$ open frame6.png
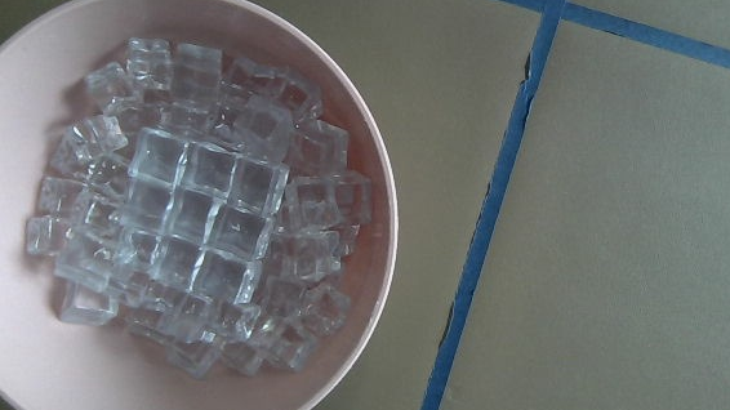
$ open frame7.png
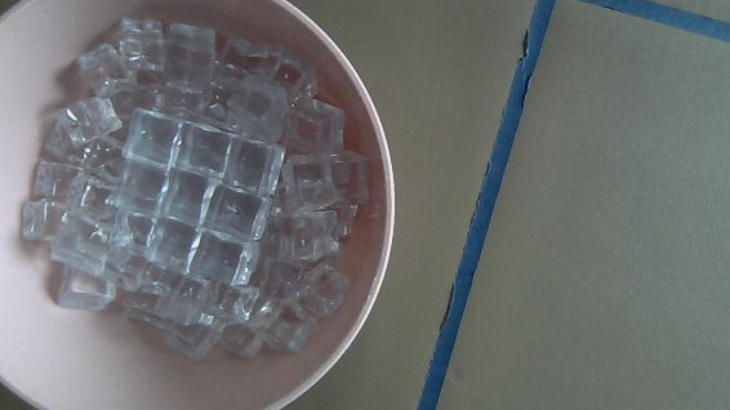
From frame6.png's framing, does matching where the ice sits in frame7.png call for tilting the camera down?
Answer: no
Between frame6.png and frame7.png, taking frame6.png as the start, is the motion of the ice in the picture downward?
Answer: yes
